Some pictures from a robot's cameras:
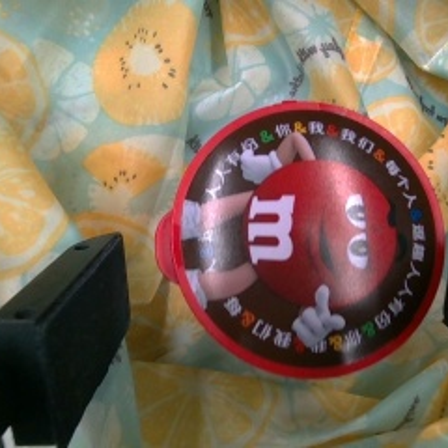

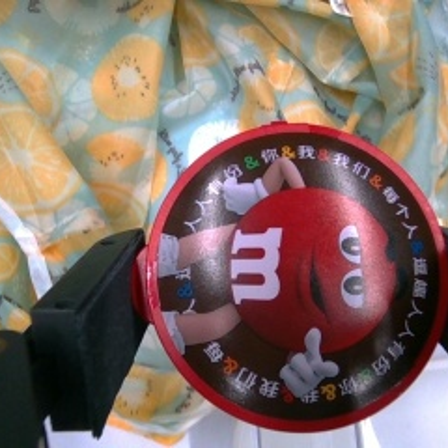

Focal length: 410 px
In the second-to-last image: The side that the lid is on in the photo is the right.
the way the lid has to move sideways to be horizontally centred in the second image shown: left.
